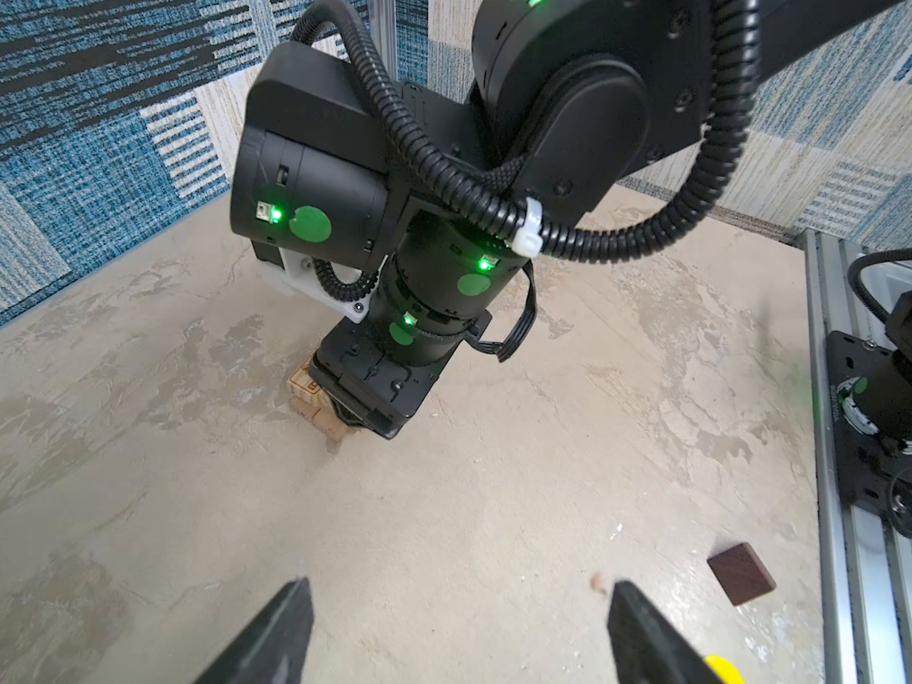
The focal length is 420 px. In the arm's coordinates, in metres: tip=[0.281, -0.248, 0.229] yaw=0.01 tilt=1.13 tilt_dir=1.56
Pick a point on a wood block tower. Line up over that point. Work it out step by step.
Wood block tower: at (308, 403)
Spot straight below the gripper: (444, 632)
Gap right in the image ≈ -0.112 m
Gap up in the image ≈ 0.141 m
Image right, in the arm's axes = (cos(yaw), sin(yaw)) = (cos(0.01), sin(0.01)) = (1.000, 0.010)
Image up, in the arm's axes = (-sin(yaw), cos(yaw)) = (-0.010, 1.000)
Move = gap right × image right + gap up × image up = -0.112 × (1.000, 0.010) + 0.141 × (-0.010, 1.000) = (-0.113, 0.140) m
New position = tip + move = (0.281, -0.248) + (-0.113, 0.140) = (0.168, -0.108) m
Distance to move = √((-0.113)² + 0.140²) = 0.180 m
Lined up already (within 0.02 m)? 0.180 ≥ 0.02, so no
